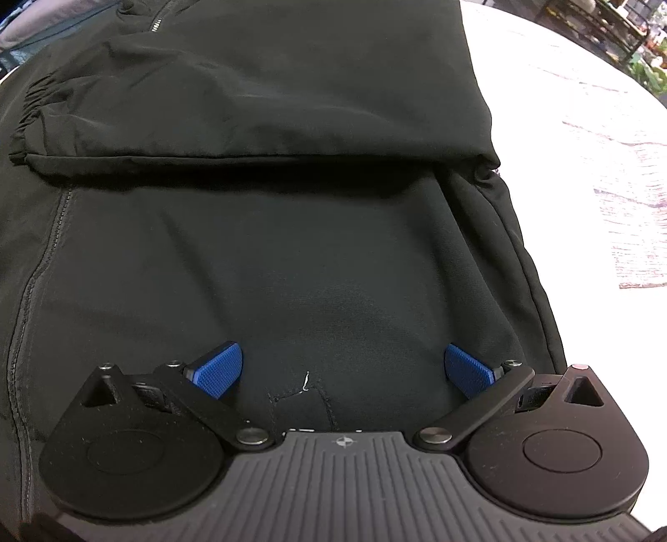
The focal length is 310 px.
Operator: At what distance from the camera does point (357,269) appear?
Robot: Estimated at 15.4 cm.
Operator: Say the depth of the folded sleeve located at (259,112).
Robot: Approximately 15.7 cm.
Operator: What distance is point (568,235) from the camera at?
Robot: About 17.5 cm from the camera.
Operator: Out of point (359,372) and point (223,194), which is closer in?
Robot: The nearer one is point (359,372).
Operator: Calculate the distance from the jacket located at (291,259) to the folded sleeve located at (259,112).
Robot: Roughly 8.9 cm in a straight line.
